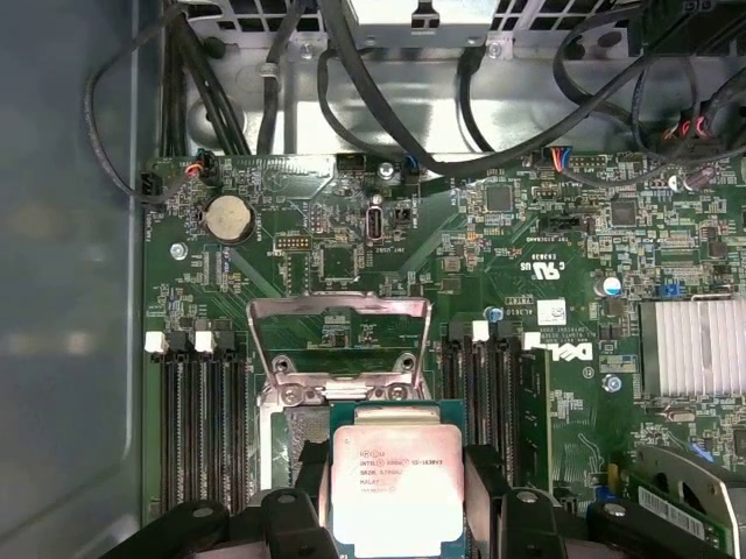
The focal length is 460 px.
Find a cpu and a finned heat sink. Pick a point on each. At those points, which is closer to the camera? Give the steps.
Cpu: at (399, 478), depth: about 14.5 cm
Finned heat sink: at (694, 347), depth: about 20.3 cm
Depths: 14.5 < 20.3
Closer: cpu
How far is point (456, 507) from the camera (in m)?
0.14
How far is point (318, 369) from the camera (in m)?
0.21
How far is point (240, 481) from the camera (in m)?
0.20
